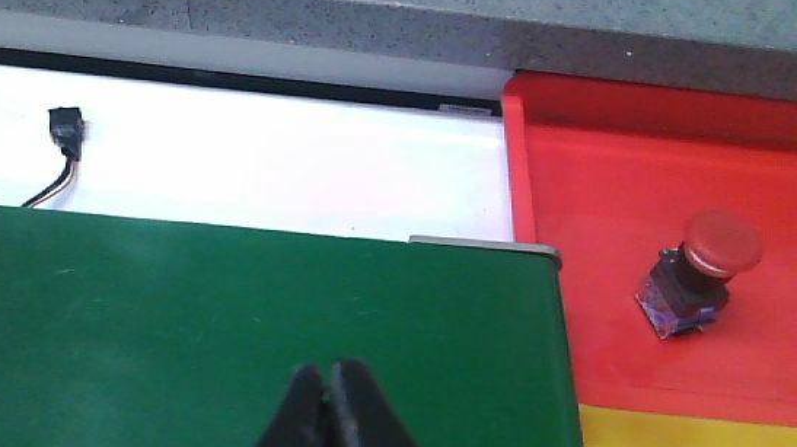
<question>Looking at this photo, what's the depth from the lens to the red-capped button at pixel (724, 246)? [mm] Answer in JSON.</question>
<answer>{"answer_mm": 367}</answer>
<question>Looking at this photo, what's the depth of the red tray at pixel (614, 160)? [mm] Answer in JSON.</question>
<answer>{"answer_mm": 504}</answer>
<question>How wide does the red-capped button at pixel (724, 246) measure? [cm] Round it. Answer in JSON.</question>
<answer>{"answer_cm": 4}</answer>
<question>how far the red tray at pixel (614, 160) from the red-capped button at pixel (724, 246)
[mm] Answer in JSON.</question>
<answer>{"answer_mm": 148}</answer>
